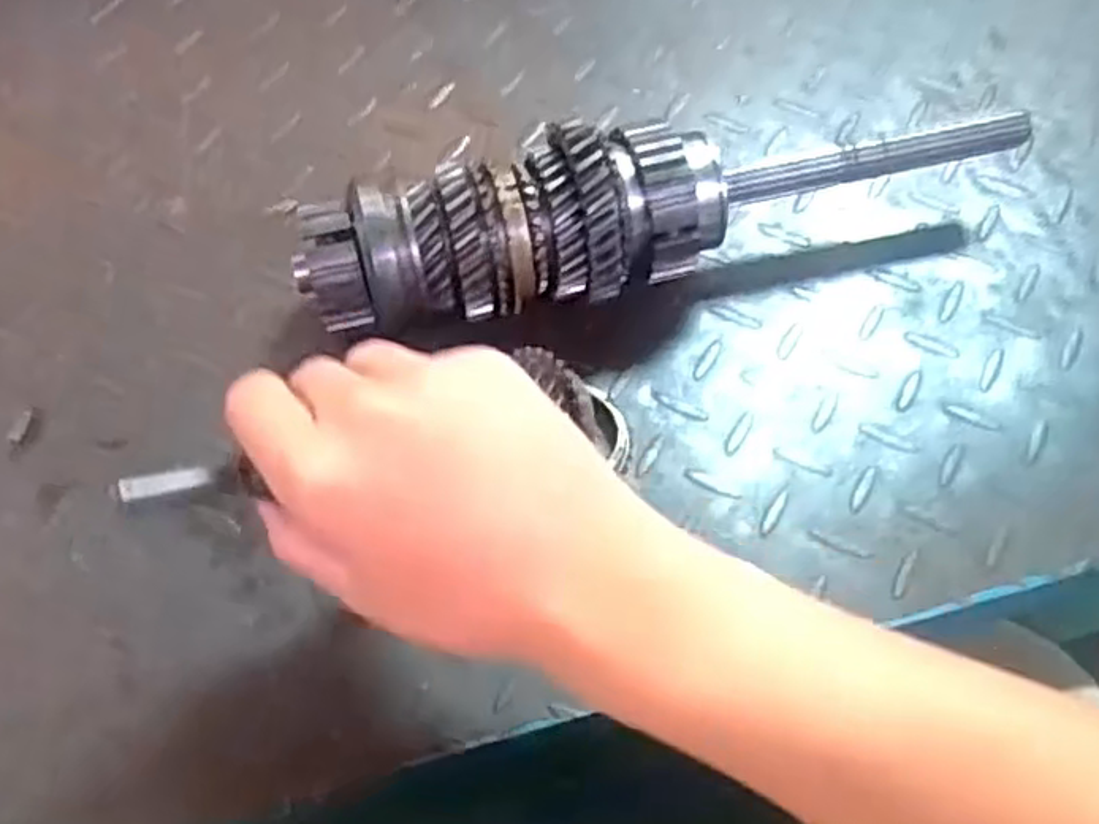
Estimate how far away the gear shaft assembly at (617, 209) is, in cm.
43.6
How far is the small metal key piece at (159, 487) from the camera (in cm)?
29.2
